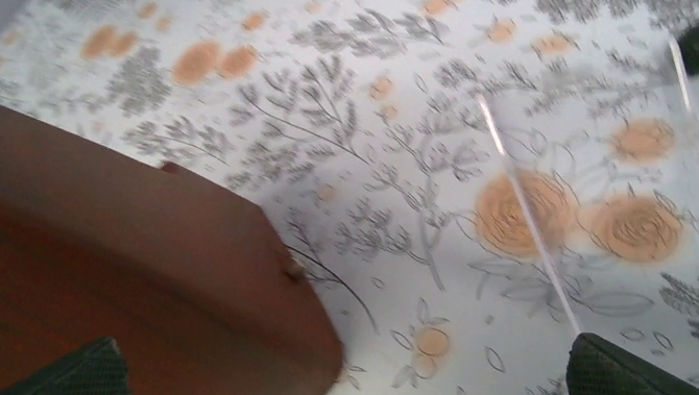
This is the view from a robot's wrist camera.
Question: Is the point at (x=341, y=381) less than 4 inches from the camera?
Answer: No.

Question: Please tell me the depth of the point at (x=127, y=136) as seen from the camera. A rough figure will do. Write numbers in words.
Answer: Thirteen inches.

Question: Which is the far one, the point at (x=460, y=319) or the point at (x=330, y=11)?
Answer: The point at (x=330, y=11).

